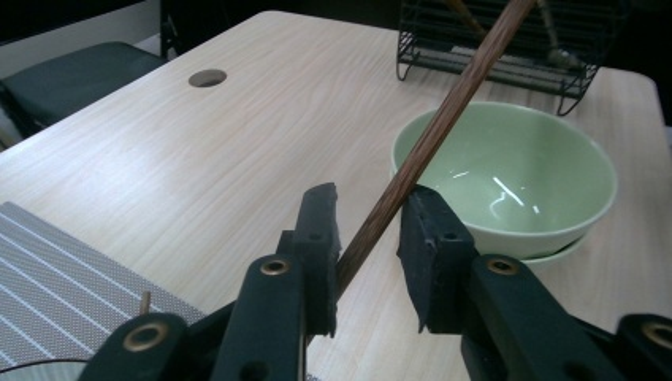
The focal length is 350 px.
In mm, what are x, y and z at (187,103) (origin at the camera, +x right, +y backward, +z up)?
(-177, -407, 103)

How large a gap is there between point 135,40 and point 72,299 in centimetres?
163.6

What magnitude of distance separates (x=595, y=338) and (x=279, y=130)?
0.34 metres

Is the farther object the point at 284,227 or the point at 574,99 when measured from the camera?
the point at 574,99

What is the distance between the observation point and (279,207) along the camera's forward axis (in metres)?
0.29

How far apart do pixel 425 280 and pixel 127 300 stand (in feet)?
0.76

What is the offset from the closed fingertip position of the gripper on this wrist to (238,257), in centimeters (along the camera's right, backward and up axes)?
(-8.3, -14.3, -4.3)

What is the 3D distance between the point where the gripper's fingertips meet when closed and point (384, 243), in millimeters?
156

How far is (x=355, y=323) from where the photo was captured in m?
0.22

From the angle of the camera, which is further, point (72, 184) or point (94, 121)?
point (94, 121)

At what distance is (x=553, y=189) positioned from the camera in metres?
0.23

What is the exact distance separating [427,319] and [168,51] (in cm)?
122.9

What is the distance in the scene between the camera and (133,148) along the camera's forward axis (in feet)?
1.15

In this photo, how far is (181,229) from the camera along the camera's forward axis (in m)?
0.28

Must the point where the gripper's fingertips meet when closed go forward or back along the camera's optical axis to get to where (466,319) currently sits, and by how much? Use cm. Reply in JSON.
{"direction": "back", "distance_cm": 3.9}

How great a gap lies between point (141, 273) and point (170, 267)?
20 millimetres

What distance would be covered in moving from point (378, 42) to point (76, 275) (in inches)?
18.52

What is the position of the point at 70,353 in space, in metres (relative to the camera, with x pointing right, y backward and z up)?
(-0.164, -0.210, -0.100)

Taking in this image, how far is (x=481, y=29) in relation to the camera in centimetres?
40.5

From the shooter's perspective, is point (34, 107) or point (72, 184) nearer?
point (72, 184)

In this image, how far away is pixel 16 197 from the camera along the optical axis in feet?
1.00

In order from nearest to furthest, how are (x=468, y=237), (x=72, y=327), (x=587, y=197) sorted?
(x=468, y=237), (x=587, y=197), (x=72, y=327)

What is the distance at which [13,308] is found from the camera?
0.760 ft

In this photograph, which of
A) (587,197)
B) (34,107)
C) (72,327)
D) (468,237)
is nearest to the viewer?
(468,237)

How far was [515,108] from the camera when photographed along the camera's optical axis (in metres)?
0.24

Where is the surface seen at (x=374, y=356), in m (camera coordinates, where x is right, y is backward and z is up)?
(0.023, -0.207, -0.100)

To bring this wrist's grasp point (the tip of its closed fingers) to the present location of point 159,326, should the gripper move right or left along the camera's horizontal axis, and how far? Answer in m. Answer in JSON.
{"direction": "left", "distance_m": 0.039}
